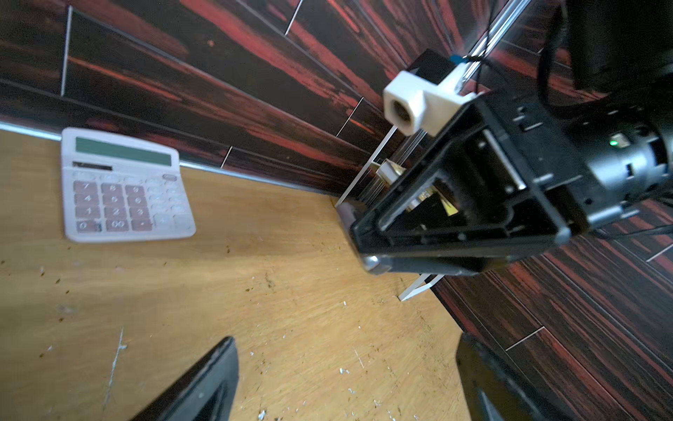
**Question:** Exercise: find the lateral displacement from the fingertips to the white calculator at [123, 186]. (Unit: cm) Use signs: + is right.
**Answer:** -28.2

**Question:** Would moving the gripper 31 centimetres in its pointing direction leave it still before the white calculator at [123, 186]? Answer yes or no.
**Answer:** No

